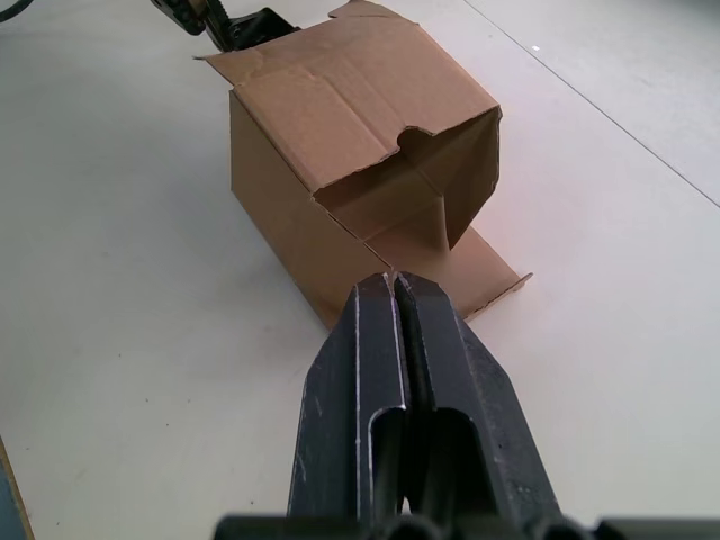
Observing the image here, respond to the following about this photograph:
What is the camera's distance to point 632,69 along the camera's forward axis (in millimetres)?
417

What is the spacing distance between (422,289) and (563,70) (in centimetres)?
41.5

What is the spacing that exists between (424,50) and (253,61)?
85mm

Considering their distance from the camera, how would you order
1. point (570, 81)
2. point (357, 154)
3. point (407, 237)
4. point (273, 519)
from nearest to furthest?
point (273, 519) < point (357, 154) < point (407, 237) < point (570, 81)

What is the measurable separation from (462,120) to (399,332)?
0.530ft

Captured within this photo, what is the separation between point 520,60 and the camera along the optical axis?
40.4 centimetres

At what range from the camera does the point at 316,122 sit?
19.0cm

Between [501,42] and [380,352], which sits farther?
[501,42]

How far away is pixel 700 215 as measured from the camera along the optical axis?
329 millimetres

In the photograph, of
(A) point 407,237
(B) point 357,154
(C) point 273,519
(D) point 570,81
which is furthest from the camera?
(D) point 570,81

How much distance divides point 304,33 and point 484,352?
0.206m

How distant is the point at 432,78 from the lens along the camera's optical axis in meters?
0.213

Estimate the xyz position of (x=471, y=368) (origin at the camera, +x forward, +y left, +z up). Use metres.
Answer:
(0.066, -0.017, -0.015)

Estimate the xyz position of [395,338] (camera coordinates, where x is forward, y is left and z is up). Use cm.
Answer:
(7.0, -0.5, -1.1)

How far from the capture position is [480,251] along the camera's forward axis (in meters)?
0.269

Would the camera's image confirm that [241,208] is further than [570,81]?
No

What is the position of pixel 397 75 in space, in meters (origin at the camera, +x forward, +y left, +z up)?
(0.209, -0.017, 0.091)

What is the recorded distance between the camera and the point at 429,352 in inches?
2.57

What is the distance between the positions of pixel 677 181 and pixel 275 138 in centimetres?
32.8

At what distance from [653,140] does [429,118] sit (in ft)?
0.923

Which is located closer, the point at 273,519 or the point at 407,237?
the point at 273,519

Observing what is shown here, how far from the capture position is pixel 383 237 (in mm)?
262

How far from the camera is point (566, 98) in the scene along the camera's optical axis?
1.255 ft
